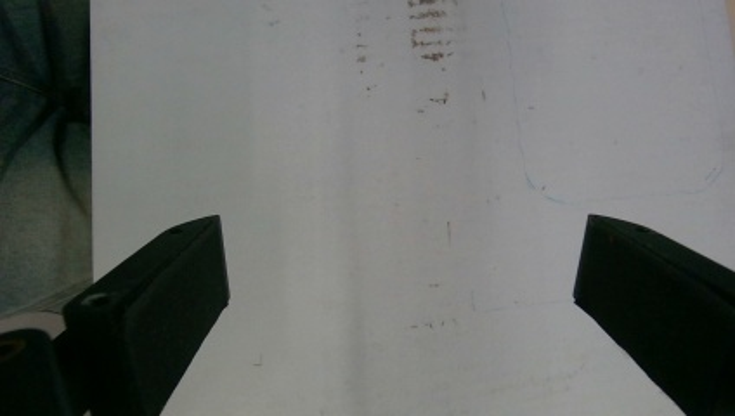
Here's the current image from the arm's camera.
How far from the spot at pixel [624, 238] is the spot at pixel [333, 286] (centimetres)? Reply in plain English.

Around 19.9 centimeters, point to point.

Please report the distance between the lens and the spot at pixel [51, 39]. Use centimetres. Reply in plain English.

38.3 centimeters.

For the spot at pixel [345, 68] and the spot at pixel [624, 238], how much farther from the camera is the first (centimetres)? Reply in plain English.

19.3 centimeters farther.

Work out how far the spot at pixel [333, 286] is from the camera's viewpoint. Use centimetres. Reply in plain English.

That's 25.8 centimeters.

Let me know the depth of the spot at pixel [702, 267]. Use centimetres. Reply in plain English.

Depth: 6.9 centimeters.

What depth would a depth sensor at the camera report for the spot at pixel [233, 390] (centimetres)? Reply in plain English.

24.4 centimeters from the camera.

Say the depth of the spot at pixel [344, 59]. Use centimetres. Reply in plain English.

Around 27.4 centimeters.

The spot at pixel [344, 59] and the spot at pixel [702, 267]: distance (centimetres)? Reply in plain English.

Straight line: 24.9 centimeters.

